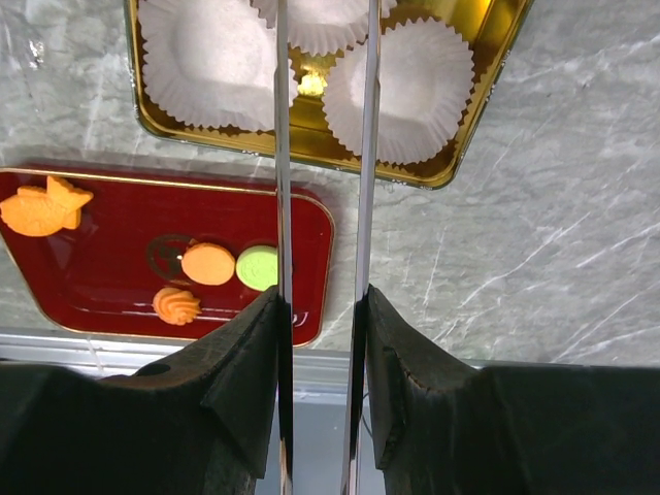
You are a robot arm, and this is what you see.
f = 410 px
> Seen from the camera, does reaching the orange swirl from its right put the hand between the orange fish and the orange swirl?
No
> Would a hand coming straight in from the right edge of the frame pass the orange fish's horizontal position before reaching the orange swirl's?
No
> Would a line sliding down from the top of the photo reach the orange swirl before the orange fish?
No
> If the picture were mirrored top-to-bottom, would the orange fish then sit nearer the top edge than the orange swirl?
No
> Which way should the gripper drift, right or left, to bump into the red tray seen at (95,275)?
Left
